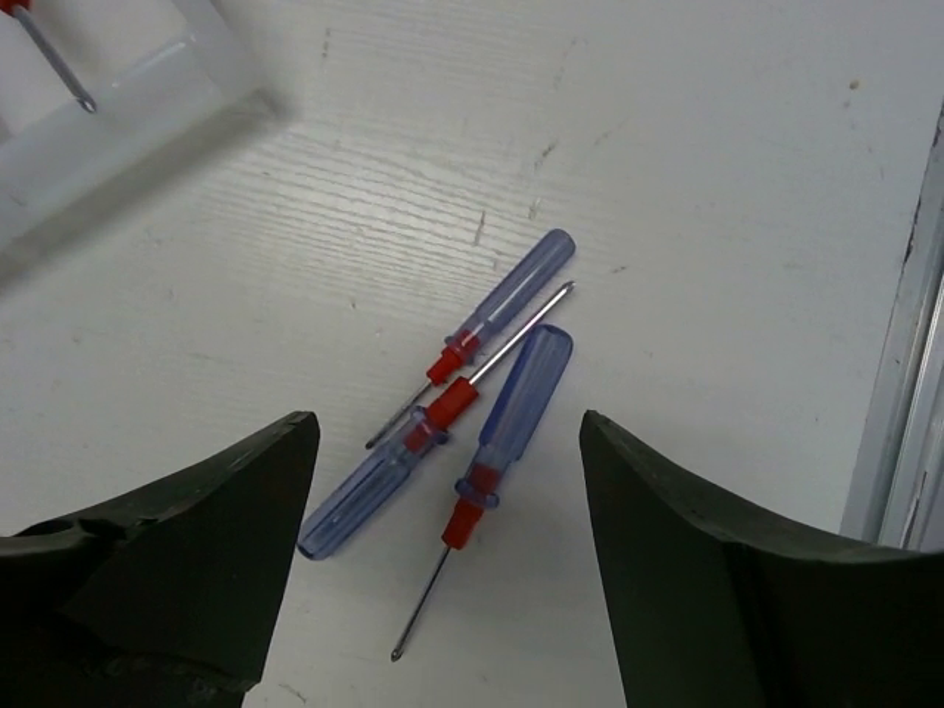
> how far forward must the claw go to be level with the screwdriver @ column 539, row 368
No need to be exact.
0.07 metres
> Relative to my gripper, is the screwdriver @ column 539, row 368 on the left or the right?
right
